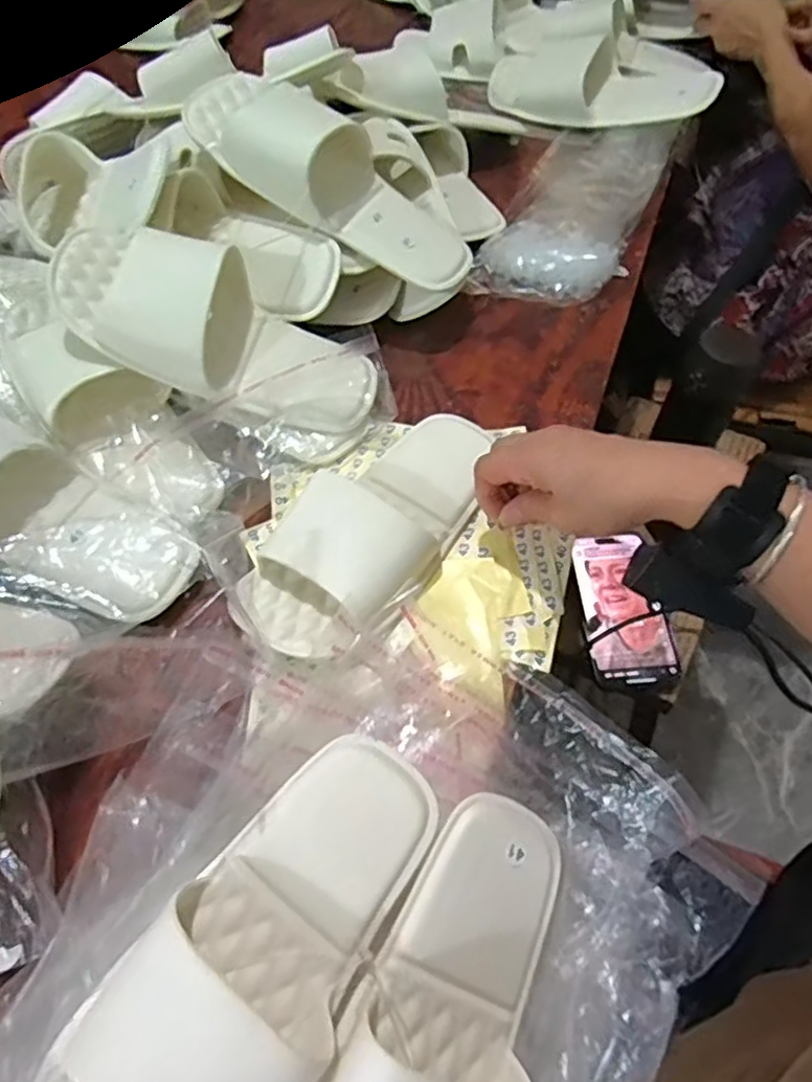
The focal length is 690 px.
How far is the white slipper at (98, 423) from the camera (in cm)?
50.8
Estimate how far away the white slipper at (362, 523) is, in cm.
47.5
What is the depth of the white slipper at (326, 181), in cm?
57.8
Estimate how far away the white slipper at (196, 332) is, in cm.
51.8
